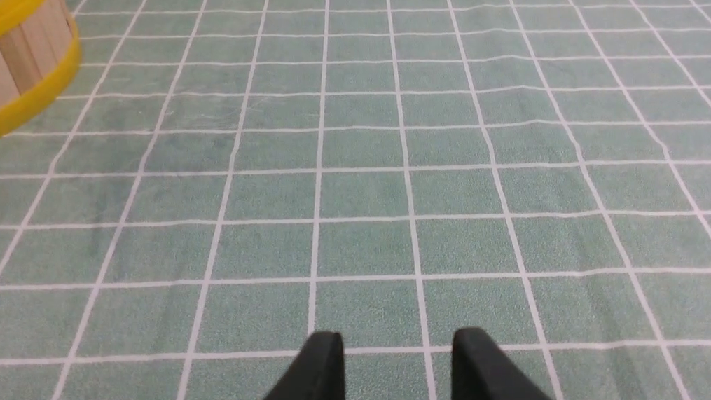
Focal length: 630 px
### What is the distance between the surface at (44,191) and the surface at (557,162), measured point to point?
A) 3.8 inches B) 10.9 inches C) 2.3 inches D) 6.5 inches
B

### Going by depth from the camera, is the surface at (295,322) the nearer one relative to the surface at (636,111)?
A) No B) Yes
B

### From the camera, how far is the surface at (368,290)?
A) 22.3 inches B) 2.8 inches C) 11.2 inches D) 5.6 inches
C

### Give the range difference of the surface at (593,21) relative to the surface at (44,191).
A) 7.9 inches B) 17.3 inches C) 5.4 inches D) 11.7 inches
C

